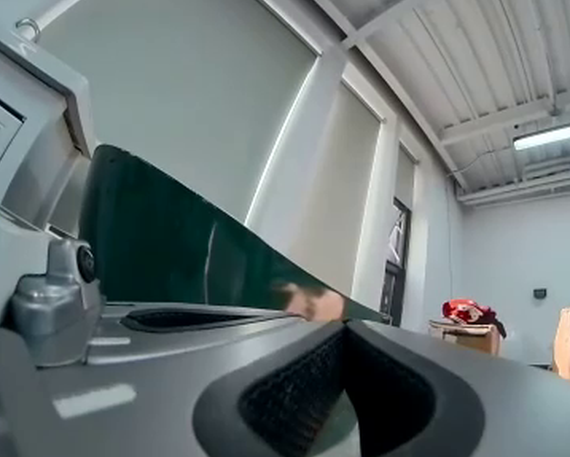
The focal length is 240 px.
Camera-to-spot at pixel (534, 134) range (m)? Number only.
1.60
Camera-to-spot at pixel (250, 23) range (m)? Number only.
1.62
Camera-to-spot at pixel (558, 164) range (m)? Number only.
1.82
